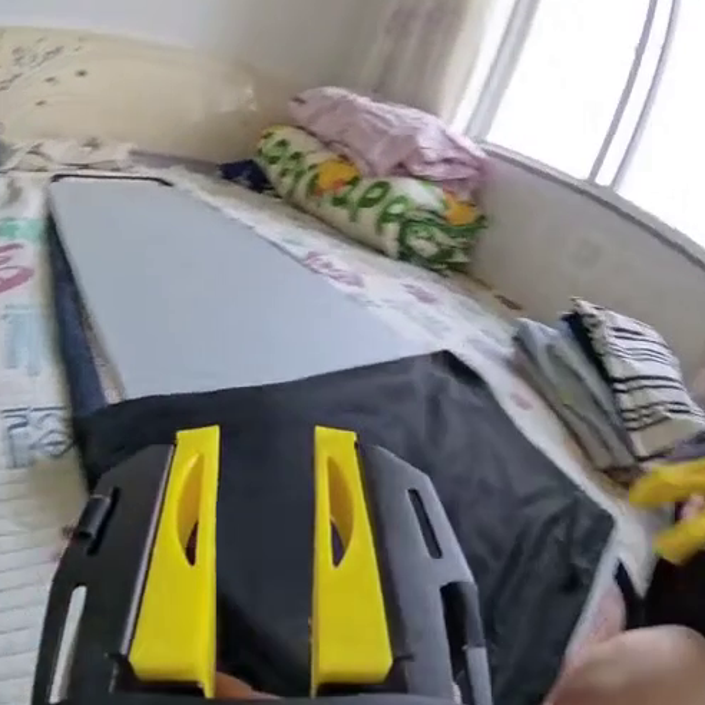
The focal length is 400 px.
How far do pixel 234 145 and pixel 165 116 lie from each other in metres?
0.468

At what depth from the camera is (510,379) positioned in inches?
37.11

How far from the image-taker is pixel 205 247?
0.861 metres

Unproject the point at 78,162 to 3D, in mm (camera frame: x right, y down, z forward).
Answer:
(-1141, -902, 1419)

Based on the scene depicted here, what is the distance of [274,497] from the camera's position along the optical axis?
1.062 ft

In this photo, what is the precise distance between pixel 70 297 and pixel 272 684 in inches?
22.19

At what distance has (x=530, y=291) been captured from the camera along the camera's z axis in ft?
6.051

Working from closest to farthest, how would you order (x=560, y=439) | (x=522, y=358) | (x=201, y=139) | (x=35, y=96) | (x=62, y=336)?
(x=62, y=336) < (x=560, y=439) < (x=522, y=358) < (x=35, y=96) < (x=201, y=139)

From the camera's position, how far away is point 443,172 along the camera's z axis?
1.708 m

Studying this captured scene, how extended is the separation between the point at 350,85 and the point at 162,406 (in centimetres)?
278.8

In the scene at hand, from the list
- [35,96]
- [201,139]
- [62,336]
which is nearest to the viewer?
[62,336]

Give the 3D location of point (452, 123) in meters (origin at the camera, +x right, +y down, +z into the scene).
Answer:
(0.580, -1.244, 2.042)

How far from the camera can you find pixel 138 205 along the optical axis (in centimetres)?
104.2

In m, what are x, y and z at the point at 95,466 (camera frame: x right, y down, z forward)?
(-0.213, 0.090, 0.279)

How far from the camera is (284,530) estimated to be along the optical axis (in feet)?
0.986

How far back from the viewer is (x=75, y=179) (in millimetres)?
1196

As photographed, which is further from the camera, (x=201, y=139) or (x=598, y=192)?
(x=201, y=139)

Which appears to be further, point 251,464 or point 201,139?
point 201,139

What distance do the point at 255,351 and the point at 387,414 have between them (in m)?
0.197

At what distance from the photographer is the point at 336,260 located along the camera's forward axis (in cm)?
125.0

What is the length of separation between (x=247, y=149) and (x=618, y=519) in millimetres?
2583

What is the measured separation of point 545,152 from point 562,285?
859 mm
